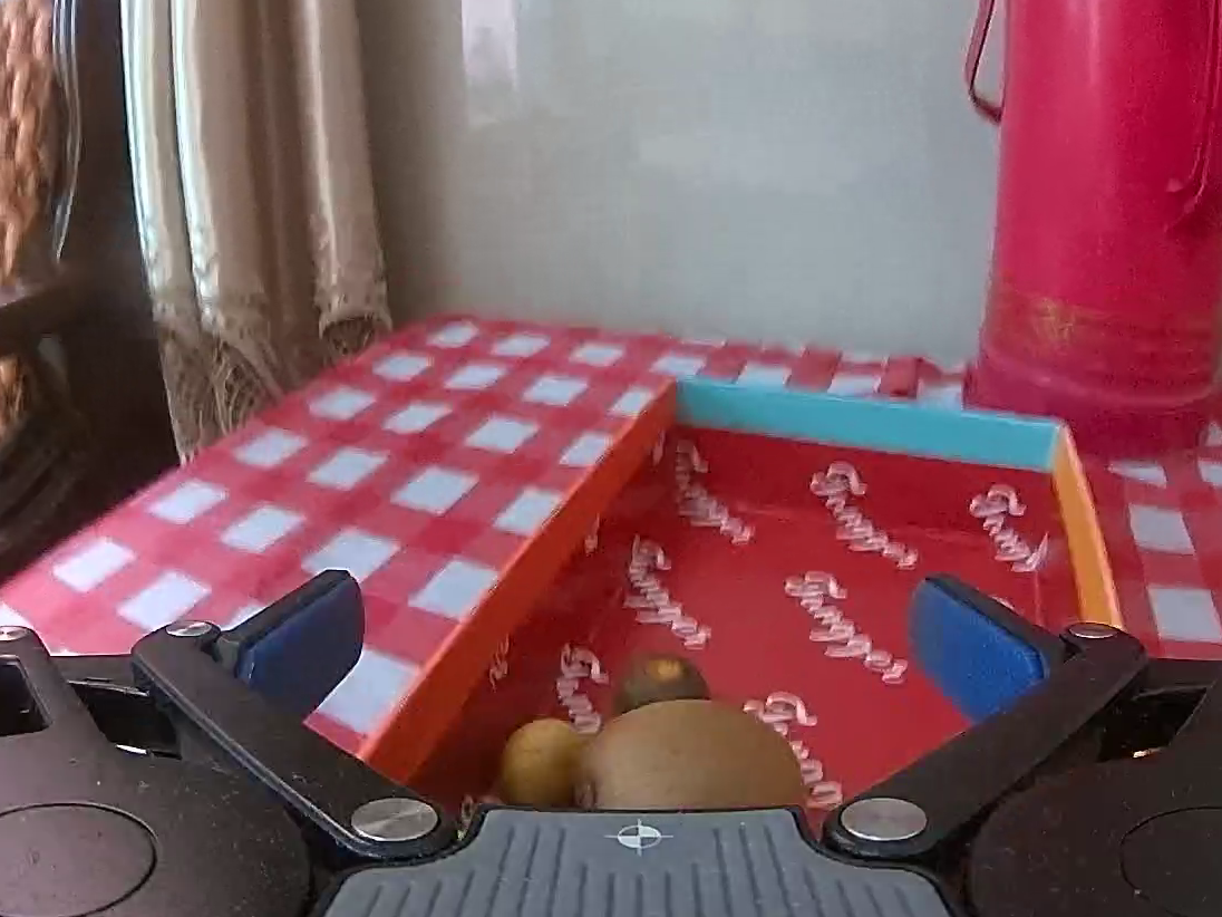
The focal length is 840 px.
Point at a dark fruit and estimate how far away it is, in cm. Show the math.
Location: (655, 677)
Edge pixels: (617, 687), (699, 673)
Size in pixels = √((699 − 617)² + (687 − 673)²) = 83 px
Actual size ≈ 2.4 cm
Depth = focal length × actual size ÷ size in pixels = 840 × 2.4 ÷ 83 = 24.3 cm
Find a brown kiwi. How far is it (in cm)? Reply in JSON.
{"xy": [673, 752], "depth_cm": 18.4}
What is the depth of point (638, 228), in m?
0.61
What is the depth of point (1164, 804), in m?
0.05
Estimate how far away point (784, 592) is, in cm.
30.7
